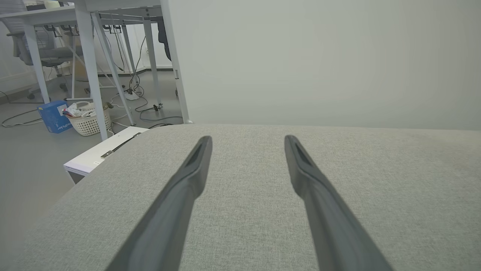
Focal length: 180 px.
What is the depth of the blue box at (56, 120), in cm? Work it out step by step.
Actual span ≈ 23.7 cm
Endpoints: (50, 102), (60, 132)
Span in the image = sqrt((60 - 50)^2 + (132 - 102)^2) = 32 px
Distance = focal length * actual span / span in the image = 180 * 23.7 / 32 = 133.3 cm
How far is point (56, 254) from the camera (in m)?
0.21
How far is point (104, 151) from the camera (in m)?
0.75
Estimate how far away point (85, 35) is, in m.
0.84
